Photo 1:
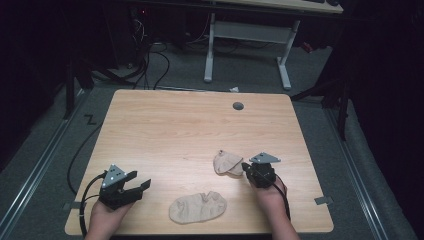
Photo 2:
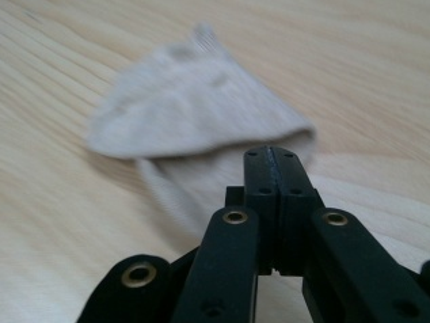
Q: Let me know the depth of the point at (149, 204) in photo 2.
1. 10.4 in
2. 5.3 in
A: 2
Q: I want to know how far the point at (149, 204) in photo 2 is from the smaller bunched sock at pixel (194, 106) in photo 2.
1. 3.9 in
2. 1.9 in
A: 2
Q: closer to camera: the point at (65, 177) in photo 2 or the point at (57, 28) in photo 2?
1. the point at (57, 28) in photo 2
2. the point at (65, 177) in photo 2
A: 2
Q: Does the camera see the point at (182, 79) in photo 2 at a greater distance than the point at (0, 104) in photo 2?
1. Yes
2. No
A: 2
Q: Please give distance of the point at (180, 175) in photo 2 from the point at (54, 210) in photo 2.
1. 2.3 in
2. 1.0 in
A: 1
